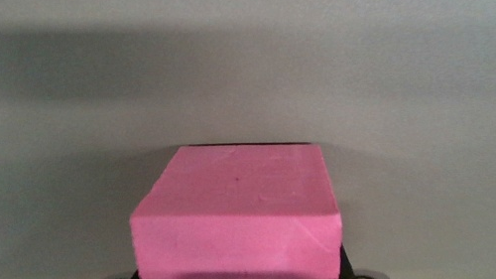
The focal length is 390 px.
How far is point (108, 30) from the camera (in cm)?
15.3
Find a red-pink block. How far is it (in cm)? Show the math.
Location: (237, 227)
Edge pixels: (134, 243), (340, 243)
Size in the image = 340 - 134 = 206 px
Actual size ≈ 5.9 cm
Distance = focal length × actual size / size in the image = 390 × 5.9 / 206 = 11.2 cm
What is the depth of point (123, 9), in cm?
15.1
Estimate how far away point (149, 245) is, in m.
0.108
